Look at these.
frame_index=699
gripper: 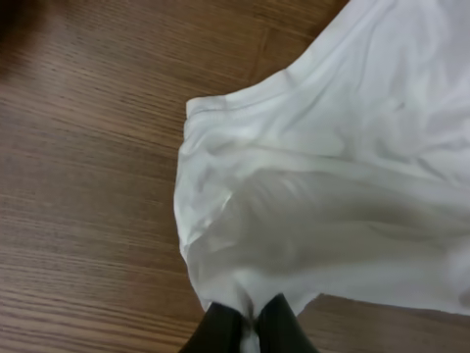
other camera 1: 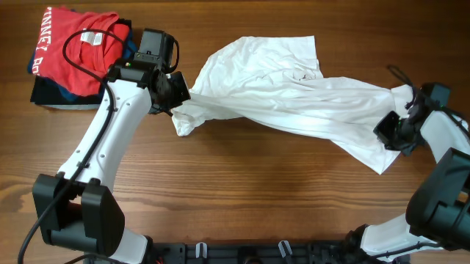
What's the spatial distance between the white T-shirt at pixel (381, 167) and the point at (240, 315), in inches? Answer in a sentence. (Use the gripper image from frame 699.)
Taking depth into account, the white T-shirt at pixel (381, 167) and the point at (240, 315) are 7.6 in apart.
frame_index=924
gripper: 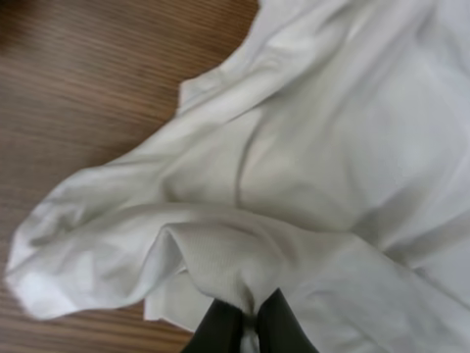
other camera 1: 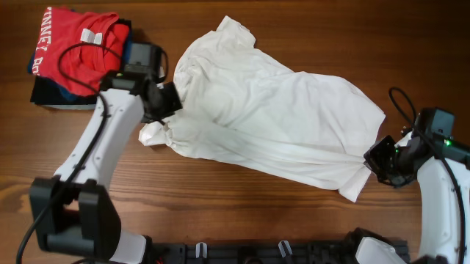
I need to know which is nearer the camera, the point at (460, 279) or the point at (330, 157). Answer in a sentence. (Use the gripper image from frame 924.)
Looking at the point at (460, 279) and the point at (330, 157), what sits nearer the lens is the point at (330, 157).
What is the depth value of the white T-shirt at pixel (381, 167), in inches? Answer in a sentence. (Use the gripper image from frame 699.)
The camera sees the white T-shirt at pixel (381, 167) at a depth of 9.0 in.
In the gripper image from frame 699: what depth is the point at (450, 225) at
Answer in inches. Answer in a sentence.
The camera sees the point at (450, 225) at a depth of 9.6 in.
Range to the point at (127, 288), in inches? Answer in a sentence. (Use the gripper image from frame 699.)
The depth of the point at (127, 288) is 9.2 in.
